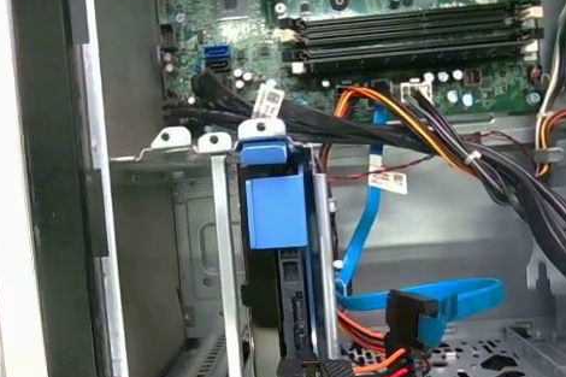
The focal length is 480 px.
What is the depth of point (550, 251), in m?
0.210
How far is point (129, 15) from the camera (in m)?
0.257
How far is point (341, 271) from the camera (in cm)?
26.0
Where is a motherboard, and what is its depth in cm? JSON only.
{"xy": [310, 0], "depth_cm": 31.1}
